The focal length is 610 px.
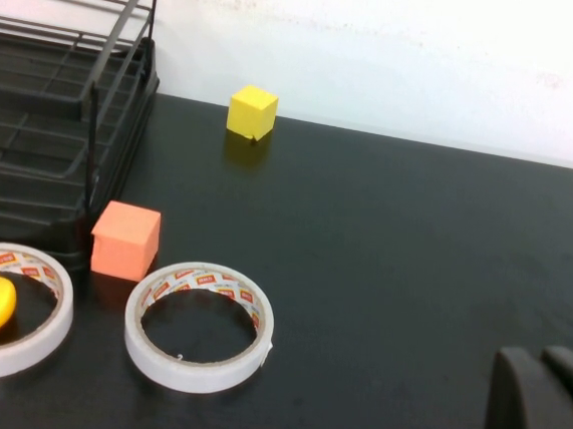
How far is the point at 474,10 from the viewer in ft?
1.958

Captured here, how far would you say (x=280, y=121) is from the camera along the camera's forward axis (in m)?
0.632

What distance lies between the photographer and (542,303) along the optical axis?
49.7 centimetres

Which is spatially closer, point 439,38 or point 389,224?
point 389,224

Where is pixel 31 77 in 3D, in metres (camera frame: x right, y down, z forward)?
(-0.237, -0.127, 0.579)

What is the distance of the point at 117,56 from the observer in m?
0.628

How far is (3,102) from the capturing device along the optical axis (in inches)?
13.45

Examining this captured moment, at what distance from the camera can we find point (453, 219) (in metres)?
0.564

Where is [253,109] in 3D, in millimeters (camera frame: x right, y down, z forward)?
(-31, -98, 573)

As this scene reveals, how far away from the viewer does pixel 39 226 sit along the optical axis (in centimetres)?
40.1

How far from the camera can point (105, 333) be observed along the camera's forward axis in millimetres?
382

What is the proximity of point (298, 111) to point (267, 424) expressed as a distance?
38.7 cm

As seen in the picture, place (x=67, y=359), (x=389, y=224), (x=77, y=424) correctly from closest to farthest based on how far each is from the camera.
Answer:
(x=77, y=424) → (x=67, y=359) → (x=389, y=224)

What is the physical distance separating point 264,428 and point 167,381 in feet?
0.207

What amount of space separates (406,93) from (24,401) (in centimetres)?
47.5

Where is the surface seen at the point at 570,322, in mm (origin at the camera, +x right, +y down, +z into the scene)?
(227, 86, 485)

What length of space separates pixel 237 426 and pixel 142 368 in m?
0.065

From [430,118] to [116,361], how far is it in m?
0.441

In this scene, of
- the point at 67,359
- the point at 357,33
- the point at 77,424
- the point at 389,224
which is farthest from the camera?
the point at 357,33

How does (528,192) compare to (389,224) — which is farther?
(528,192)

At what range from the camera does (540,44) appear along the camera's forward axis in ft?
2.028

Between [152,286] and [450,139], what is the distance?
0.415m

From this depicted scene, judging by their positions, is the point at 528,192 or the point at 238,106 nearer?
the point at 238,106
